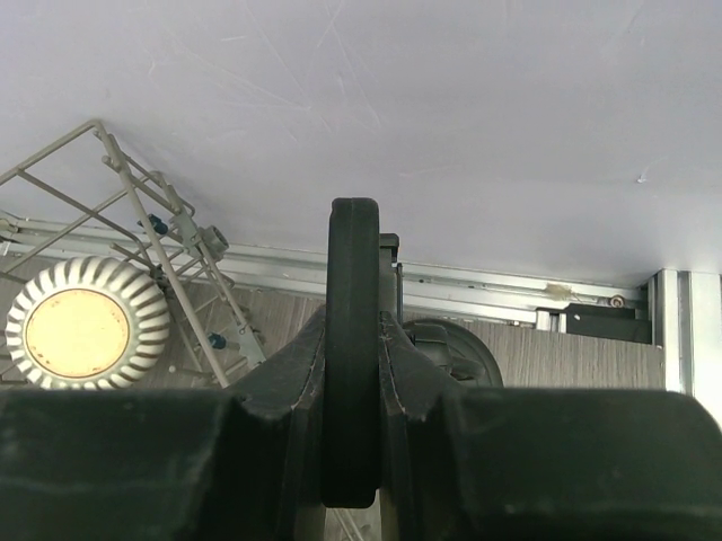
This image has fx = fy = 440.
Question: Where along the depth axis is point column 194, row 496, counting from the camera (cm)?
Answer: 3.4 cm or so.

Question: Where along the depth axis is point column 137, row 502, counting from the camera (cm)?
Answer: 2.9 cm or so.

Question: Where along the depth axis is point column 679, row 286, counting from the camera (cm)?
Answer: 34.2 cm or so.

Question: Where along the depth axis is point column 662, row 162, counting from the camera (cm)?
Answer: 22.5 cm or so.

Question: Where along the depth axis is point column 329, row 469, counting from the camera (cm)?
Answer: 9.2 cm or so.

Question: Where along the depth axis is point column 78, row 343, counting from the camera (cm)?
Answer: 28.2 cm or so.

